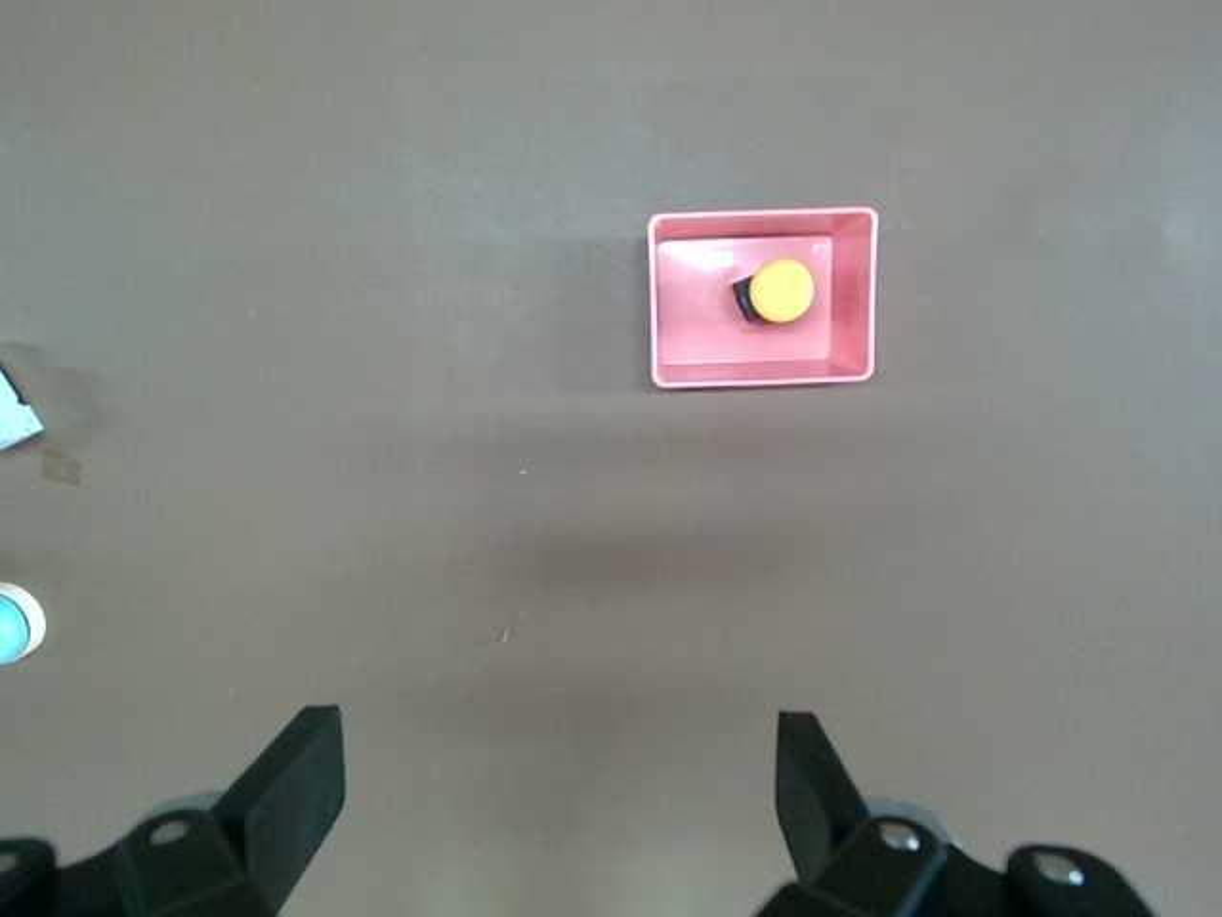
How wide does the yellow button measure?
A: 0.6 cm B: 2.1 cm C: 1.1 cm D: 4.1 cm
D
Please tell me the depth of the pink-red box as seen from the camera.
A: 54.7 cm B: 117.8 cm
A
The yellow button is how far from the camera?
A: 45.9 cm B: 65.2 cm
A
